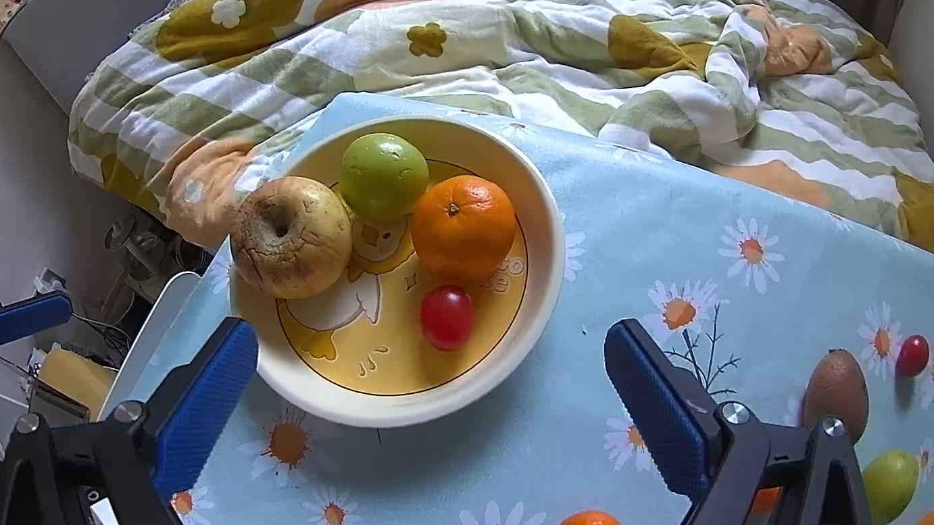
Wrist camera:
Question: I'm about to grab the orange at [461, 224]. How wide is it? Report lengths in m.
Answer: Approximately 0.055 metres

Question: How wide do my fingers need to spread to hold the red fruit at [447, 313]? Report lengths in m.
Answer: Approximately 0.027 metres

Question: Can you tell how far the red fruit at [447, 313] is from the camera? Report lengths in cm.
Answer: Approximately 20.5 centimetres

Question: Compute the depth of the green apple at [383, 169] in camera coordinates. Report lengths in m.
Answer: Approximately 0.238 metres

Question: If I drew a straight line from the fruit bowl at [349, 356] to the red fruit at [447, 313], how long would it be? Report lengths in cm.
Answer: Approximately 6.8 centimetres

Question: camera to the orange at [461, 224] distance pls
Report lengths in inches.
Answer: Approximately 8.3 inches

